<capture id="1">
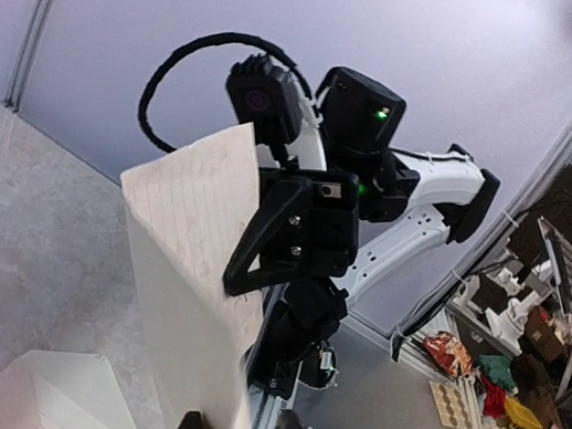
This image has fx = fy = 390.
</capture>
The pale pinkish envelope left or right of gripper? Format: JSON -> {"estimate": "left"}
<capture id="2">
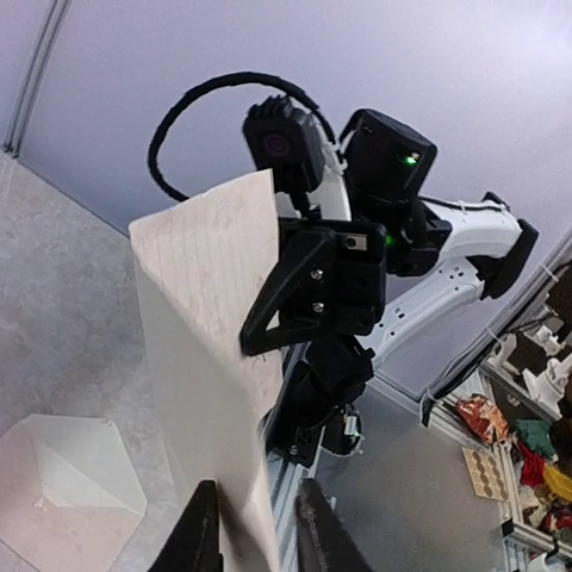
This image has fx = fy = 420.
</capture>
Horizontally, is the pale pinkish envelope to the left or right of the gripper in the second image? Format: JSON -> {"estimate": "left"}
